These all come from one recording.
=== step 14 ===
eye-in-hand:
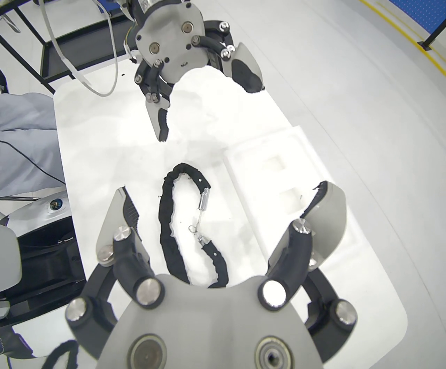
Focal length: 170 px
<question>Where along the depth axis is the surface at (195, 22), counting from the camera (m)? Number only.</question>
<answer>0.157</answer>
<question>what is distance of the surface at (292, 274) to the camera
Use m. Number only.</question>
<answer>0.064</answer>
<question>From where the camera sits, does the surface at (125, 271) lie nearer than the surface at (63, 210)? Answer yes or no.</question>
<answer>yes</answer>
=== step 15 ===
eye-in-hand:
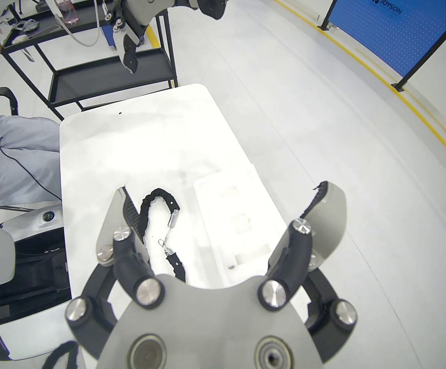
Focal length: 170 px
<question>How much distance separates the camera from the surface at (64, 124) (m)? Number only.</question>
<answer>0.588</answer>
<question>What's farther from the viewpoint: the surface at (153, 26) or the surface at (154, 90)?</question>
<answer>surface at (153, 26)</answer>
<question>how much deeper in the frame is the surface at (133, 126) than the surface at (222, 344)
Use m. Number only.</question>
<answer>0.556</answer>
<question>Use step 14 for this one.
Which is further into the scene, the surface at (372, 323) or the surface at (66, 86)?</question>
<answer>surface at (66, 86)</answer>
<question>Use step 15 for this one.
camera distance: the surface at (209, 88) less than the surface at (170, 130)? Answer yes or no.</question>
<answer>no</answer>
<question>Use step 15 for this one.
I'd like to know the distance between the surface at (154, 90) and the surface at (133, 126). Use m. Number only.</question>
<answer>1.069</answer>
